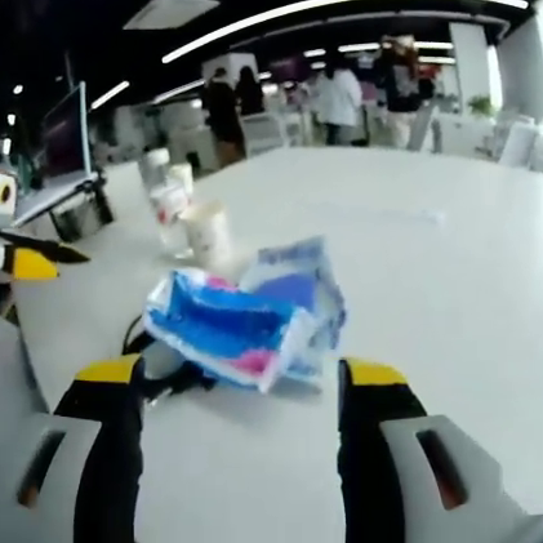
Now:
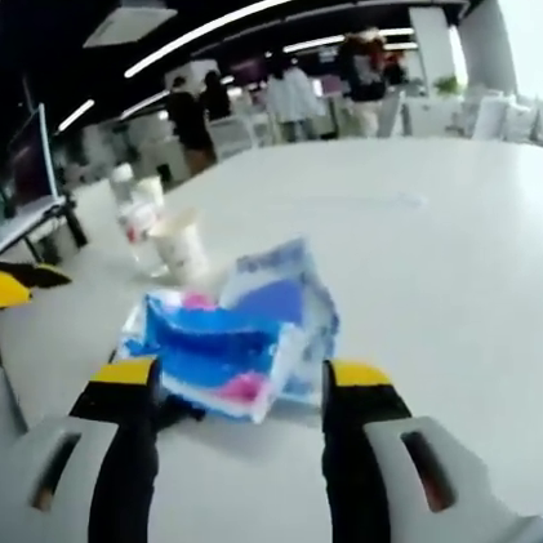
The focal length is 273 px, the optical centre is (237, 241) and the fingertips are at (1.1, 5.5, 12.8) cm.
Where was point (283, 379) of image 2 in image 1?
[289, 359]
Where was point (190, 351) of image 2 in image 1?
[209, 324]
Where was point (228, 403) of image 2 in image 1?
[239, 372]
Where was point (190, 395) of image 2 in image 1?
[205, 362]
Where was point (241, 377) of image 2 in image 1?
[253, 352]
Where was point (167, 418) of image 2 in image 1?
[180, 384]
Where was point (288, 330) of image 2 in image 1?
[300, 315]
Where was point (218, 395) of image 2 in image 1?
[231, 364]
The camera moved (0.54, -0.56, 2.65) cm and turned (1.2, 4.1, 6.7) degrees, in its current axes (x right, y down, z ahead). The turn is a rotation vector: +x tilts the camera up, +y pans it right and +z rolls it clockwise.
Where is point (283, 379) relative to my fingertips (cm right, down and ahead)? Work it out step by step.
In image 1: (289, 359)
Lens distortion: too large to triangulate
Depth by eye ≈ 17.0 cm
Right of the camera ≈ 3.2 cm
Down from the camera ≈ 9.6 cm
Offset = (right, down, depth) − fingertips = (3.2, 9.6, 17.0) − (1.1, 5.5, 12.8) = (2.1, 4.1, 4.2) cm
Is that point where the fingertips would close? no
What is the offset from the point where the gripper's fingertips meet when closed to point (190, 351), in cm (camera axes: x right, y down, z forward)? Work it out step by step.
In image 1: (209, 324)
Lens distortion: too large to triangulate
Depth by eye ≈ 20.4 cm
Right of the camera ≈ -3.8 cm
Down from the camera ≈ 8.8 cm
Offset = (right, down, depth) − fingertips = (-3.8, 8.8, 20.4) − (1.1, 5.5, 12.8) = (-4.9, 3.3, 7.6) cm
Is that point where the fingertips would close? no
